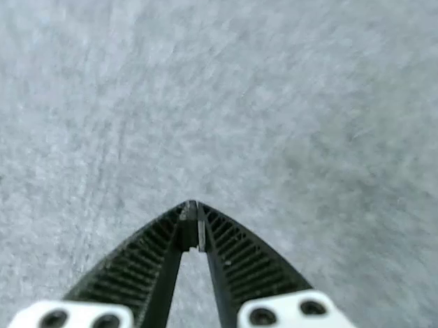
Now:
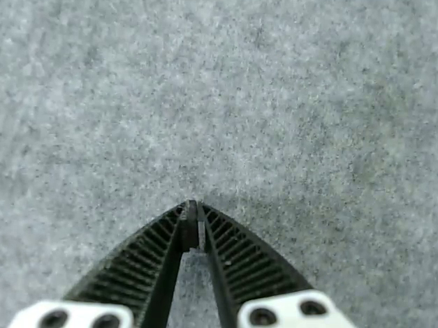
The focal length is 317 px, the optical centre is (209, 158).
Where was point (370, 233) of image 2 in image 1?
hidden
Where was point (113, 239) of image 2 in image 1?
hidden
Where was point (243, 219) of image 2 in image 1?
hidden
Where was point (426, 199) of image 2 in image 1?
[318, 284]
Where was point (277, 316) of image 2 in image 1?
on the gripper
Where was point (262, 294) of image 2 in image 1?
on the gripper
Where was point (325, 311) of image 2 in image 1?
on the gripper
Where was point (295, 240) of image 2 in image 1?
hidden
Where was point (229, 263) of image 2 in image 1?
on the gripper
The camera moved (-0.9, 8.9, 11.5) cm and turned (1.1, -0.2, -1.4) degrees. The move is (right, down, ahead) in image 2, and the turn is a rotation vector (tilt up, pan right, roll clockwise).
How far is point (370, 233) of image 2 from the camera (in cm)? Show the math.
Same point in image 1: hidden, so can't triangulate
Depth by eye ≈ 13.4 cm
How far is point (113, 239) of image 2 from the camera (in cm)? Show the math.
Same point in image 1: hidden, so can't triangulate
Depth by eye ≈ 13.0 cm
